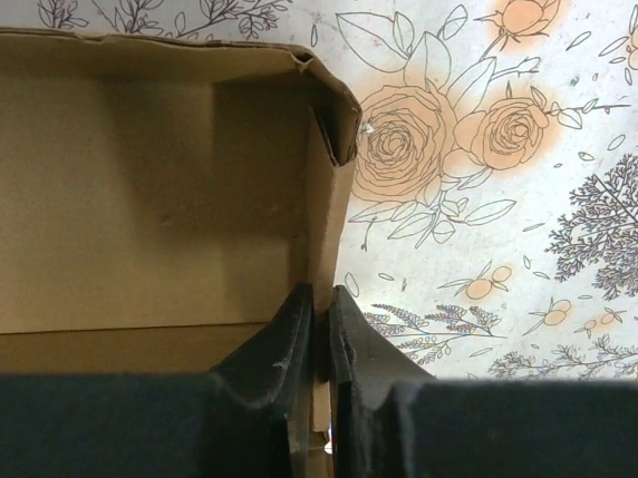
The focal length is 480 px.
I need to know which is nearer the camera, the point at (583, 184) or the point at (489, 42).
Answer: the point at (489, 42)
Is it the point at (309, 3) or the point at (579, 65) that's closer to the camera?
Answer: the point at (309, 3)
Compute the depth of the point at (462, 17) in camera coordinates. I need it in cm. No need to be exact.
Answer: roughly 14 centimeters
How much distance separates the camera from the point at (474, 111) (cm)? No need to be exact.
Answer: roughly 16 centimeters
Would you say the point at (148, 329) sits under 40 centimeters away from the camera? Yes or no?
Answer: yes
